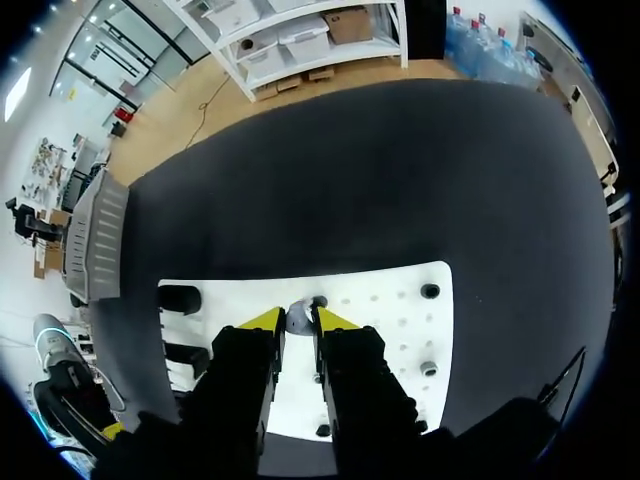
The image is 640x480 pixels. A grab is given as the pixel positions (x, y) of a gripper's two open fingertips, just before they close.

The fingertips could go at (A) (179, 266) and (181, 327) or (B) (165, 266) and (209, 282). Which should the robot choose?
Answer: A

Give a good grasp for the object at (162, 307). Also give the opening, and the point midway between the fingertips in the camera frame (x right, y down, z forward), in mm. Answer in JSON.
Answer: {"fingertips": [[182, 274], [184, 321]], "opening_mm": 49, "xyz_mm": [-127, 67, 184]}

